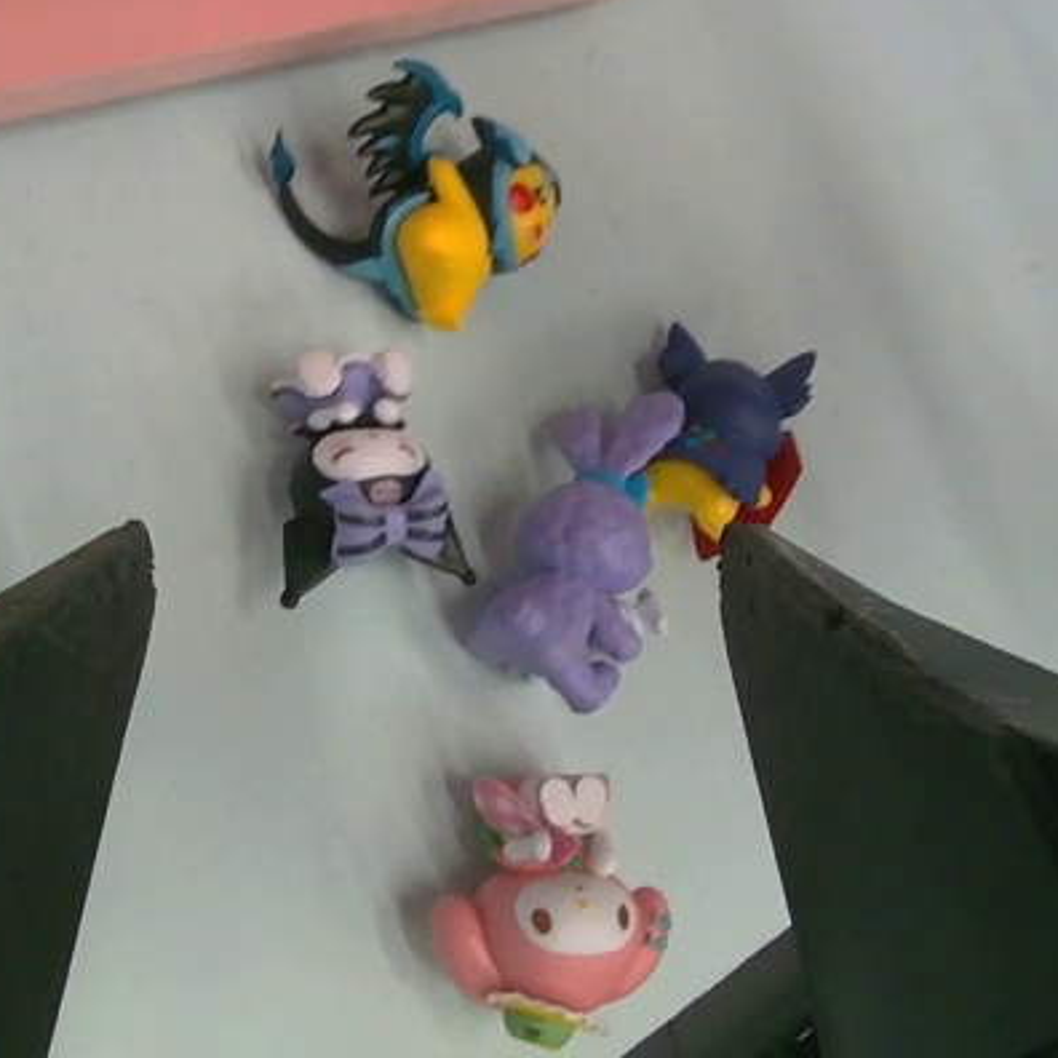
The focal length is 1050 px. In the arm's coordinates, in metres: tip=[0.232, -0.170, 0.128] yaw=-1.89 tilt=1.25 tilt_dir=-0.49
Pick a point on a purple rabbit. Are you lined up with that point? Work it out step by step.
Purple rabbit: at (559, 629)
Where the gripper would land if lowered vertically: (208, 644)
Offset right in the image ≈ 0.078 m
Offset up in the image ≈ 0.004 m
Image right, in the arm's axes = (cos(yaw), sin(yaw)) = (cos(-1.89), sin(-1.89)) = (-0.314, -0.949)
Image up, in the arm's axes = (-sin(yaw), cos(yaw)) = (0.949, -0.314)
Move = offset right × image right + offset up × image up = 0.078 × (-0.314, -0.949) + 0.004 × (0.949, -0.314) = (-0.021, -0.075) m
New position = tip + move = (0.232, -0.170) + (-0.021, -0.075) = (0.211, -0.245) m
Length of the move = √((-0.021)² + (-0.075)²) = 0.078 m
Lined up (within 0.02 m)? 0.078 ≥ 0.02, so no
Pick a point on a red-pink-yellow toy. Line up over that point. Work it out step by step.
Red-pink-yellow toy: at (554, 939)
Where the gripper would land if lowered vertically: (208, 644)
Offset right in the image ≈ 0.074 m
Offset up in the image ≈ -0.066 m
Image right, in the arm's axes = (cos(yaw), sin(yaw)) = (cos(-1.89), sin(-1.89)) = (-0.314, -0.949)
Image up, in the arm's axes = (-sin(yaw), cos(yaw)) = (0.949, -0.314)
Move = offset right × image right + offset up × image up = 0.074 × (-0.314, -0.949) + (-0.066) × (0.949, -0.314) = (-0.086, -0.050) m
New position = tip + move = (0.232, -0.170) + (-0.086, -0.050) = (0.146, -0.220) m
Length of the move = √((-0.086)² + (-0.050)²) = 0.099 m
Lined up before moving (within 0.02 m)? 0.099 ≥ 0.02, so no
